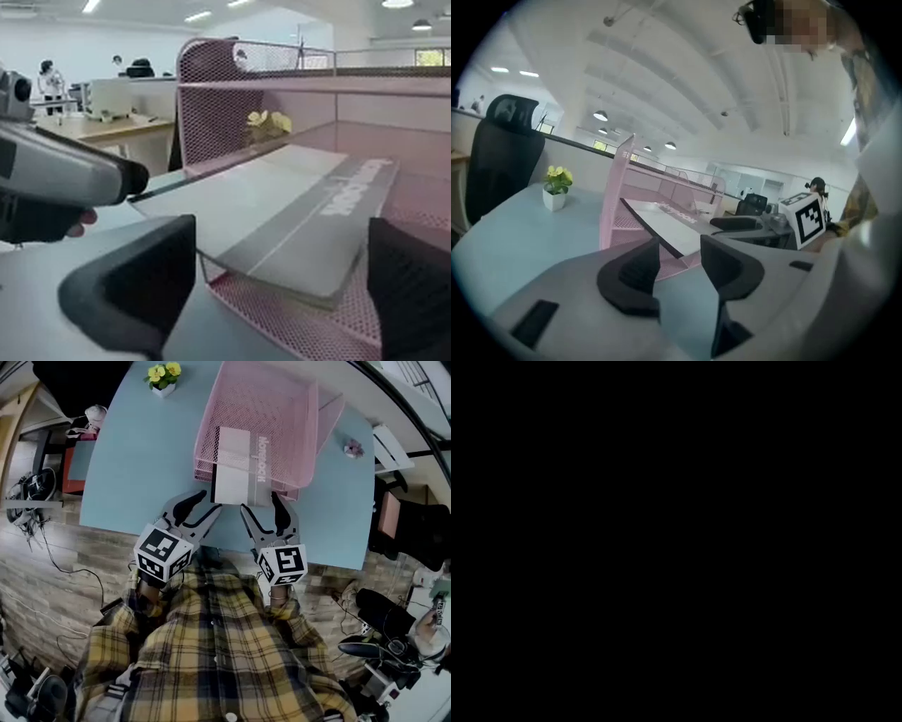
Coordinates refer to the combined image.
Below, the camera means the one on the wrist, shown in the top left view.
am i right that the surface at (96, 106) is further from camera than the surface at (116, 182) -> yes
am i right that the surface at (121, 124) is further from camera than the surface at (140, 101) -> no
am i right that the surface at (152, 94) is further from camera than the surface at (91, 191) -> yes
